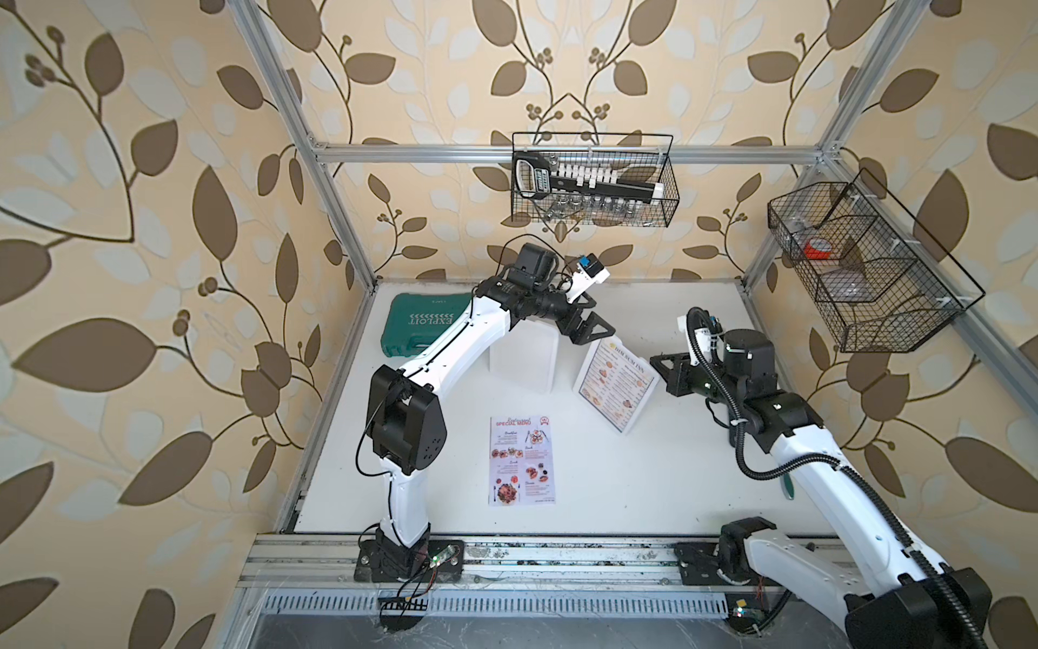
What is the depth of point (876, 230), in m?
0.759
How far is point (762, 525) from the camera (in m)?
0.656
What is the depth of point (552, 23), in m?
0.754
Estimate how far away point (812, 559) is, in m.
0.546
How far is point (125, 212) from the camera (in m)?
0.538
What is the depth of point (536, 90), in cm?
83.9
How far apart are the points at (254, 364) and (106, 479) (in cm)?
29.0
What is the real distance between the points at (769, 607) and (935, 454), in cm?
38.6
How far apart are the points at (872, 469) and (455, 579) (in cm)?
85.8
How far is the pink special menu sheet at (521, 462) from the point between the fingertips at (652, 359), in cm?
36.6
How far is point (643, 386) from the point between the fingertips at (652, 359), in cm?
7.0
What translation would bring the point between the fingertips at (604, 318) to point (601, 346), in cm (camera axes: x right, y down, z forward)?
0.5, 6.0, 6.7
